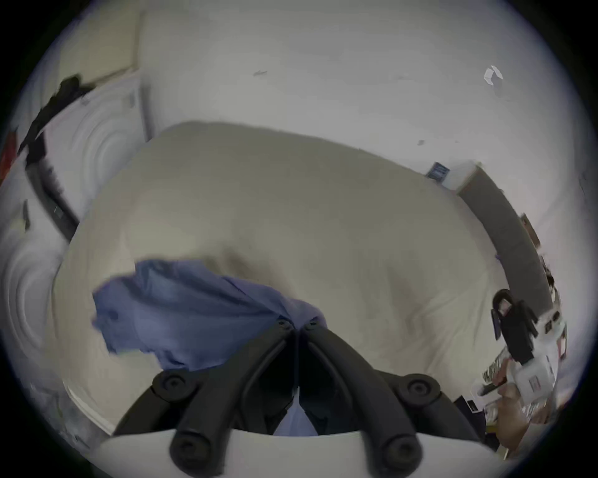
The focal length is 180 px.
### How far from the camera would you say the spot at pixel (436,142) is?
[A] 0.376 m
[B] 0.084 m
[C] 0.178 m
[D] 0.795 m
[D] 0.795 m

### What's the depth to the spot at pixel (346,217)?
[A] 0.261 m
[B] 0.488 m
[B] 0.488 m

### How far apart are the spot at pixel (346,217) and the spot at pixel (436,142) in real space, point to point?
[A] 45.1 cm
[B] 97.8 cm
[B] 97.8 cm

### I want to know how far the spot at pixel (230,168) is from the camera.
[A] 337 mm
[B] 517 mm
[B] 517 mm

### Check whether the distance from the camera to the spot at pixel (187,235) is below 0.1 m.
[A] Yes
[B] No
[B] No

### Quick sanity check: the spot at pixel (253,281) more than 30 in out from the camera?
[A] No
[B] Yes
[A] No

